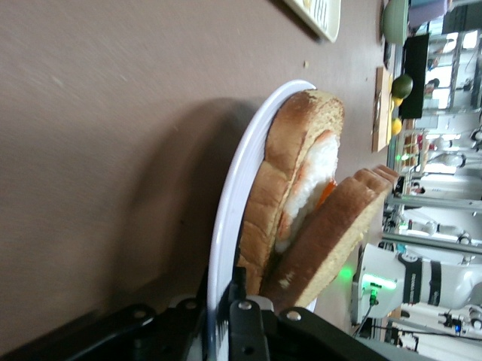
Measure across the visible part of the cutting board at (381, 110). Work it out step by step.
Actual size ≈ 24.8 cm
Edges: (381, 149), (383, 67)
Size in the image = √((383 − 381)² + (149 − 67)²) = 82 px
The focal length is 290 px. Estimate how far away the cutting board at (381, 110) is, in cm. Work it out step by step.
Depth = focal length × actual size ÷ size in the image = 290 × 24.8 ÷ 82 = 87.7 cm
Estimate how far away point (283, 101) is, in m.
0.166
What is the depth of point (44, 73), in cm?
9.4
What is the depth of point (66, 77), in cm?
10.0
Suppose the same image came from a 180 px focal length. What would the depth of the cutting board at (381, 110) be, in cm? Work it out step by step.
Depth = focal length × actual size ÷ size in the image = 180 × 24.8 ÷ 82 = 54.4 cm
